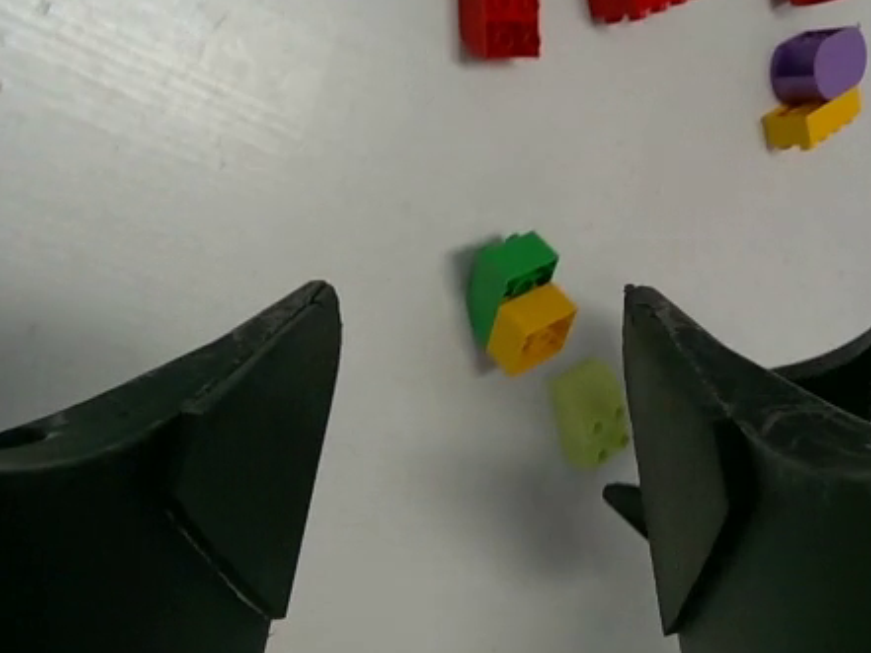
As viewed by the camera, the yellow lego @ <532, 324> sits, relative to the gripper fingers, on the right.
Horizontal side of the fingertips where the yellow-green lego @ <589, 405> appears: right
